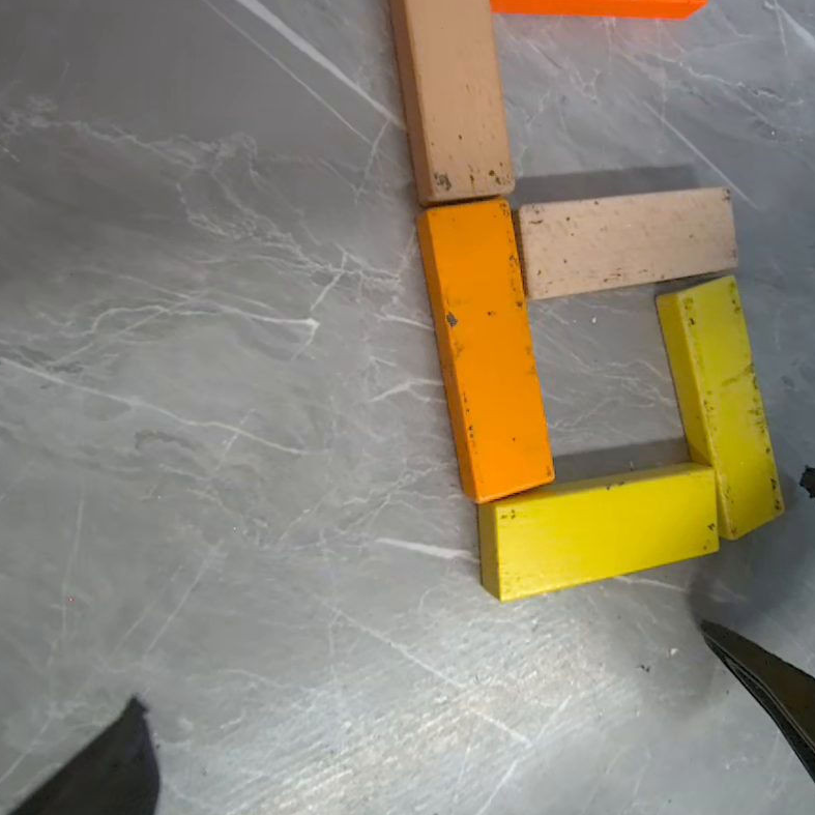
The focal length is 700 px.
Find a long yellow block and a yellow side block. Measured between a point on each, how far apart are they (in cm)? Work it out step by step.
Long yellow block: pixel (705, 331), depth ≈ 25.5 cm
Yellow side block: pixel (609, 526), depth ≈ 23.6 cm
Gap in the image plane ≈ 7.3 cm
Depth gap = 25.5 - 23.6 = 1.9 cm
Distance = √(gap in the image plane² + depth gap²) = √(7.3² + 1.9²) = 7.5 cm
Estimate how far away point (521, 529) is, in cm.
22.2
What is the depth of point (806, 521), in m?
0.294
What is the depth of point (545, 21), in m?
0.245
